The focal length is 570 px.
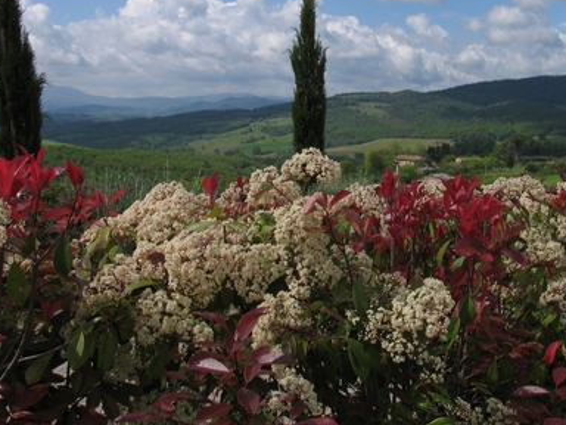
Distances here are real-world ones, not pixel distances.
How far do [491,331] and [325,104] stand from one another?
14150mm

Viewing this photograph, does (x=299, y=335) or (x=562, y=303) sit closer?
(x=299, y=335)

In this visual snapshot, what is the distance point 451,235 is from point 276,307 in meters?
1.17

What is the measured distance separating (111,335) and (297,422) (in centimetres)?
55

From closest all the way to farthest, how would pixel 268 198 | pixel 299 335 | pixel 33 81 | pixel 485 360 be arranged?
pixel 299 335, pixel 485 360, pixel 268 198, pixel 33 81

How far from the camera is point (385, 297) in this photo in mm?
1920

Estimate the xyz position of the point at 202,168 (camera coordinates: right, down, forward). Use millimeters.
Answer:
(-2549, -1412, 18396)

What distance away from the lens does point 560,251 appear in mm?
2182

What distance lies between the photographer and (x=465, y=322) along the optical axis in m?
1.75

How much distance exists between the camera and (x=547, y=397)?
2175mm

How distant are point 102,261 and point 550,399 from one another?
170 cm

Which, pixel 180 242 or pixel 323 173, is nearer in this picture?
pixel 180 242

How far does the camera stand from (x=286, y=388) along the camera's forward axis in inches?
59.1

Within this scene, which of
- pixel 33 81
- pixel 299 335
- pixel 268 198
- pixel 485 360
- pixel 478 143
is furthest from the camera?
pixel 478 143

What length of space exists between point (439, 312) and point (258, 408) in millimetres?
565

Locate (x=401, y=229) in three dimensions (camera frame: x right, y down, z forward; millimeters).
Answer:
(500, 70, 2370)

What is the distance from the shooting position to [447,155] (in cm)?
4841

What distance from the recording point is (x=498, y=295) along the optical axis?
2.23 meters

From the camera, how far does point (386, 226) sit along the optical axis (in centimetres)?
234

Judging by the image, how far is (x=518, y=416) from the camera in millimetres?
1797

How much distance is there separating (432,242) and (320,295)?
861 millimetres

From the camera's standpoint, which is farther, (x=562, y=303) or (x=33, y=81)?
(x=33, y=81)

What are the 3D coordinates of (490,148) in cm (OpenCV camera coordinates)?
(2437, -751, 6489)
